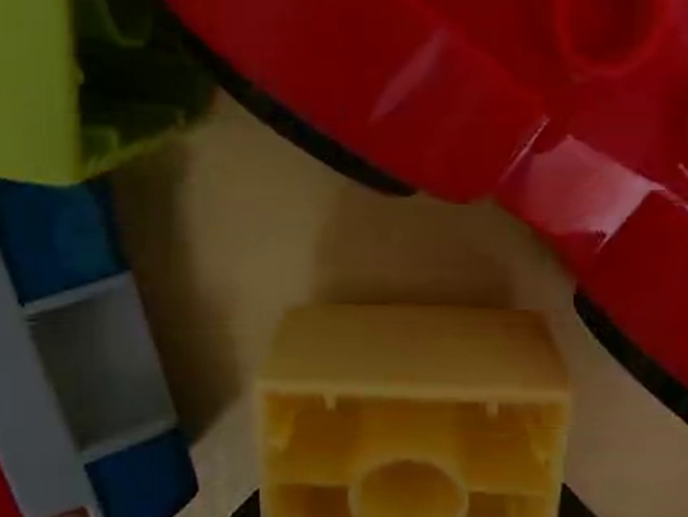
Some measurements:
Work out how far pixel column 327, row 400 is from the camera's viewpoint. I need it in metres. About 0.066 m from the camera.
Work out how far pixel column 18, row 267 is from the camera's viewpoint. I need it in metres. About 0.071 m from the camera.
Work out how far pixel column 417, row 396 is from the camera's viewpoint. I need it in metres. About 0.064 m from the camera.
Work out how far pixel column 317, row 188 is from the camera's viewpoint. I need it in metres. About 0.081 m from the camera.
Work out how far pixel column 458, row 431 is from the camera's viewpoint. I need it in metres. About 0.068 m from the camera.
